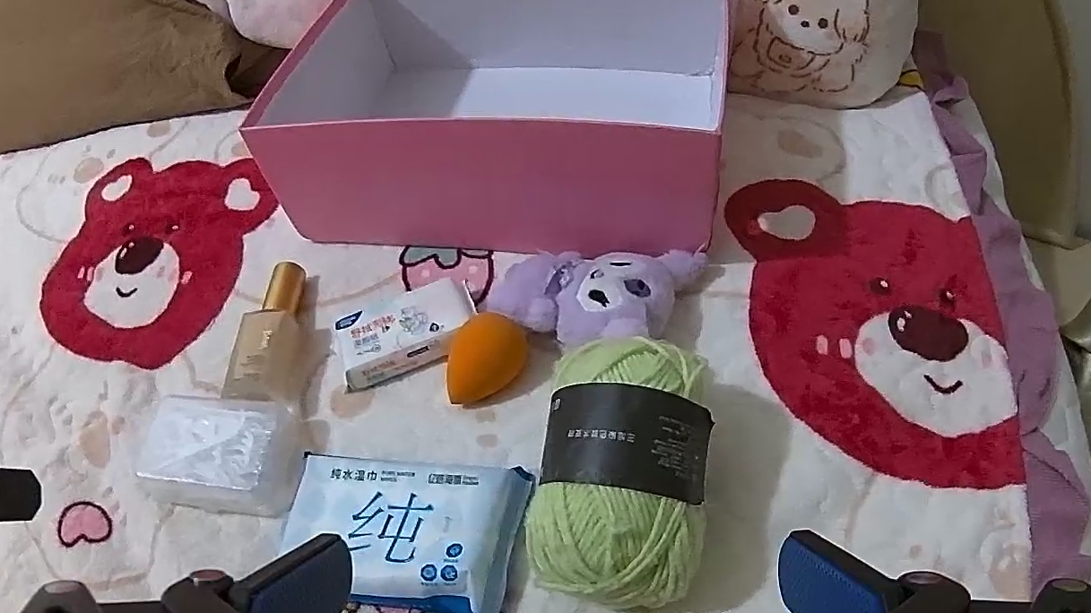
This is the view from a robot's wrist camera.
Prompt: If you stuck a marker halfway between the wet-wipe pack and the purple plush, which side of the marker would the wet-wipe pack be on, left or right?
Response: Left.

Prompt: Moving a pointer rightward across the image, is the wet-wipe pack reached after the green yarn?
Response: No.

